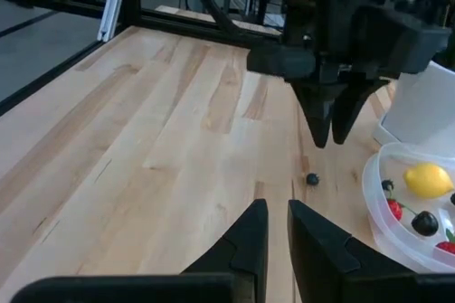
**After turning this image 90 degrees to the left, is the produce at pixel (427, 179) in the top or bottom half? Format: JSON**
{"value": "top"}

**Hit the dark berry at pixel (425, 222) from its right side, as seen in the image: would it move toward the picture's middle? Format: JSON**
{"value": "yes"}

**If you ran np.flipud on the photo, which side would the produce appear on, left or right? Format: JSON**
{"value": "right"}

